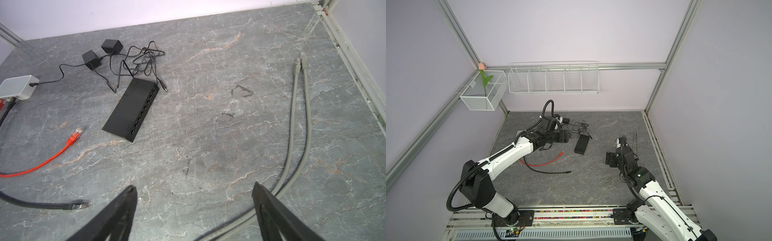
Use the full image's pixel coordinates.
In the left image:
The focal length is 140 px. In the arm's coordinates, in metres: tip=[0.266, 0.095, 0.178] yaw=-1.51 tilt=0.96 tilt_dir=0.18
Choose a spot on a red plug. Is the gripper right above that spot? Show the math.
Red plug: pixel (75, 134)
Spot straight below the gripper: (209, 191)
Offset right in the image ≈ -0.305 m
Offset up in the image ≈ 0.113 m
Image right, in the arm's axes = (cos(yaw), sin(yaw)) = (cos(-1.51), sin(-1.51)) = (0.061, -0.998)
Image up, in the arm's axes = (-sin(yaw), cos(yaw)) = (0.998, 0.061)
Move = offset right · image right + offset up · image up = -0.305 · (0.061, -0.998) + 0.113 · (0.998, 0.061) = (0.094, 0.311) m
Goal = tip + move = (0.266, 0.095) + (0.094, 0.311) = (0.360, 0.406) m
Distance to move = √(0.094² + 0.311²) = 0.325 m
Lined up (within 0.02 m)? 0.325 ≥ 0.02, so no
